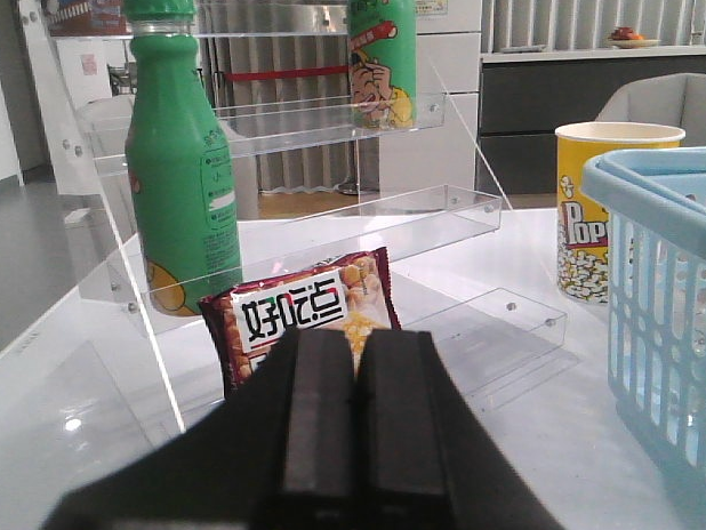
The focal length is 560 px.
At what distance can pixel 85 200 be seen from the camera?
0.44 metres

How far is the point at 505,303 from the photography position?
2.009ft

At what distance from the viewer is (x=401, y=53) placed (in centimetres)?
51.2

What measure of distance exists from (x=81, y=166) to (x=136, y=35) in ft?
0.41

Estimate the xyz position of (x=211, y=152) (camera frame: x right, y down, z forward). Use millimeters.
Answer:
(-90, -72, 357)

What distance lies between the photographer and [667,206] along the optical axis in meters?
0.29

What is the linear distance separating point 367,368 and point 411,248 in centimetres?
39.2

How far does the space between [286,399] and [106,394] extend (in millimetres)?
451

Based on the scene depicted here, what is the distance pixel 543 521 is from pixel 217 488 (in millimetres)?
38

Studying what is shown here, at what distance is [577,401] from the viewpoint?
44.7 centimetres

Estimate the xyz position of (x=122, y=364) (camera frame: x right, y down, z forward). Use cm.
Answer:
(-21.3, 9.2, 52.8)

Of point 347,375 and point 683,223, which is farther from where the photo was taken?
point 683,223

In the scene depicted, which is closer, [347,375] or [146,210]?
[347,375]

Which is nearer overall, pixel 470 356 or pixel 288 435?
pixel 288 435

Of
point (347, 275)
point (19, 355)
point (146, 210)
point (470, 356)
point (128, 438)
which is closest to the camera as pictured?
point (146, 210)

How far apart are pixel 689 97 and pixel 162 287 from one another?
5.356 feet

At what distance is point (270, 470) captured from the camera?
0.236 feet

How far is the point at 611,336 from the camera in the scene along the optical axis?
1.378 ft

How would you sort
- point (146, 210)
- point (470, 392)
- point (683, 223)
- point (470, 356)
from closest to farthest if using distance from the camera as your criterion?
point (683, 223) < point (146, 210) < point (470, 392) < point (470, 356)

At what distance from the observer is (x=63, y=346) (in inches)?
22.20

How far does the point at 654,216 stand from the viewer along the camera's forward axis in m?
0.30

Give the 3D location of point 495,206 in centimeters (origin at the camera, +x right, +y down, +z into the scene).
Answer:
(13.8, -5.7, 54.0)
